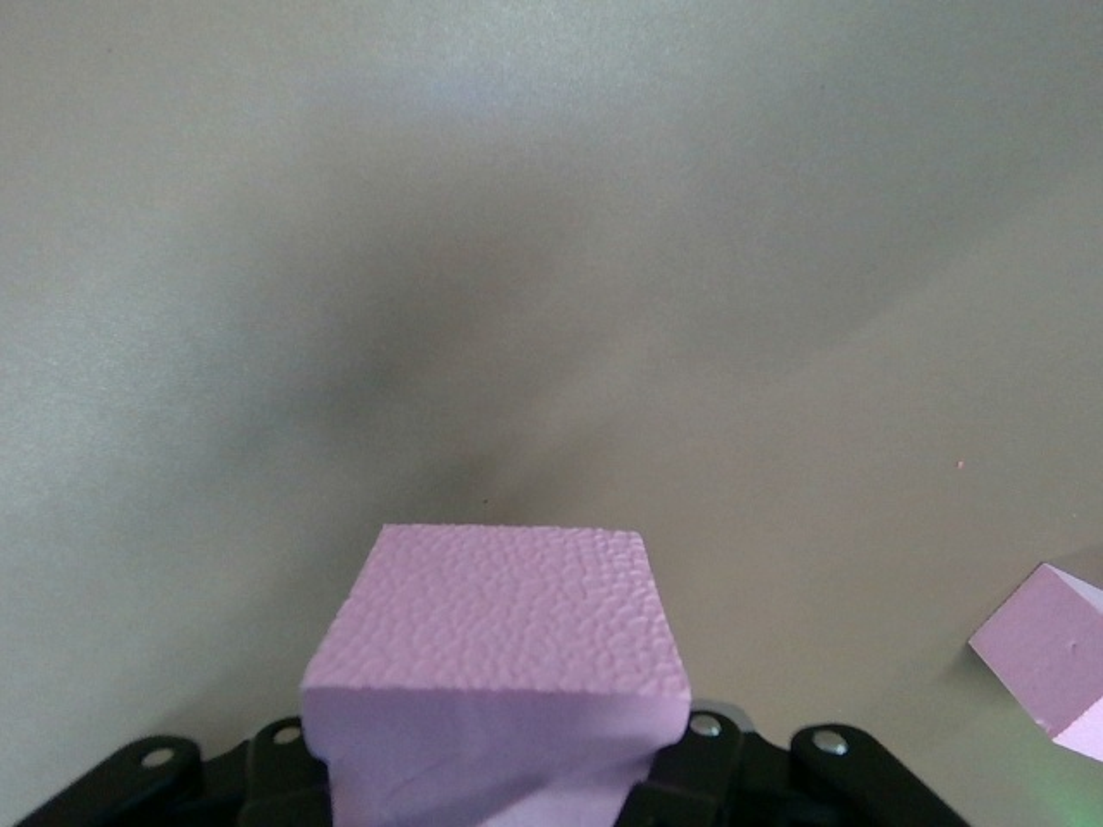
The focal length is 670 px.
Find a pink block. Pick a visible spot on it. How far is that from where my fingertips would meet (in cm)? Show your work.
Where the fingertips would meet: pixel (511, 658), depth ≈ 16.4 cm
Pink block: pixel (495, 681), depth ≈ 10.2 cm
Ahead = object depth − fingertip depth = 10.2 − 16.4 = -6.2 cm
Right of the fingertips ≈ 0.2 cm
Down from the fingertips ≈ -1.9 cm
Distance = √(ahead² + right² + down²) = √((-6.2)² + 0.2² + (-1.9)²) = 6.5 cm
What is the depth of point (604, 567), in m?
0.140
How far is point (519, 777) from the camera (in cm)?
10.4
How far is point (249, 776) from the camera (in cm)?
10.2
